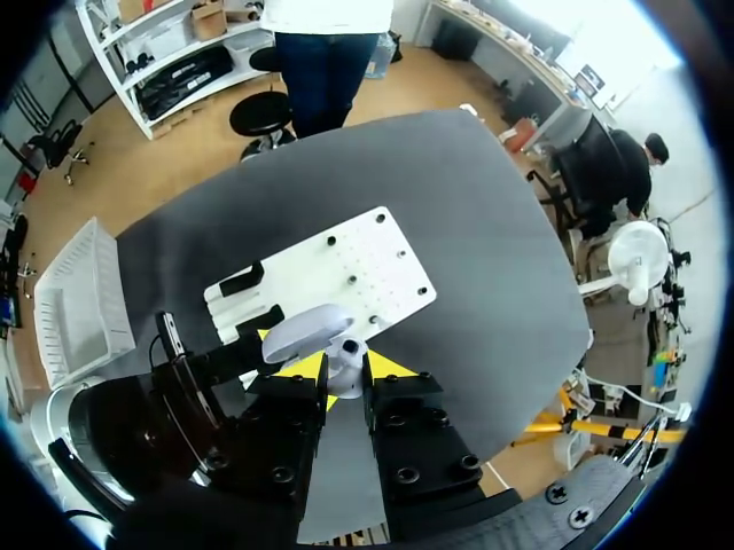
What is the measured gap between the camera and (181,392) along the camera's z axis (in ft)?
0.340

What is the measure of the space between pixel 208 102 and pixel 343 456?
210.1cm

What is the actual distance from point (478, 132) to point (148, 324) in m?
0.767

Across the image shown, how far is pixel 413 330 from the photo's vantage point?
0.326 metres

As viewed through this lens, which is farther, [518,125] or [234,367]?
[518,125]

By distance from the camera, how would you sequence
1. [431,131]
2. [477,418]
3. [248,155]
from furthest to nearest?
[248,155], [431,131], [477,418]

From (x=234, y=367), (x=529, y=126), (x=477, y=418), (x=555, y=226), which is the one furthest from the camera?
(x=555, y=226)

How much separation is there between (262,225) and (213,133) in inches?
57.27

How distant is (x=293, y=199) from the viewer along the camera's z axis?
35.4cm

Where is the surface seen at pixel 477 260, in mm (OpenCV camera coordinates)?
(205, -11, 365)

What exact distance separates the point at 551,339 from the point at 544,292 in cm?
9.8

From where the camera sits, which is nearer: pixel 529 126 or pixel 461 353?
pixel 461 353

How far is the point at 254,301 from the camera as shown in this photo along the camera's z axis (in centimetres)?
30.3

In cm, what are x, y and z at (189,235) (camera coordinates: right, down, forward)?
(-26.1, -5.0, 32.1)

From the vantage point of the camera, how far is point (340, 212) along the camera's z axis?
1.169 ft

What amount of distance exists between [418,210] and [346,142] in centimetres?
17.5

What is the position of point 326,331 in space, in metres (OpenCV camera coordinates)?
(-0.013, 0.031, 0.112)

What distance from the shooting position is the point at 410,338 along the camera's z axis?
32.3 centimetres

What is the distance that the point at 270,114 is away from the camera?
88.6 cm

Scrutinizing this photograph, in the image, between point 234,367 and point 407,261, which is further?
point 407,261

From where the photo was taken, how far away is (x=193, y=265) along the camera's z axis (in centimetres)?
31.1

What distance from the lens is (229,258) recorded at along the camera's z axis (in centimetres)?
32.1

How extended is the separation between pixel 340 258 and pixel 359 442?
268 mm
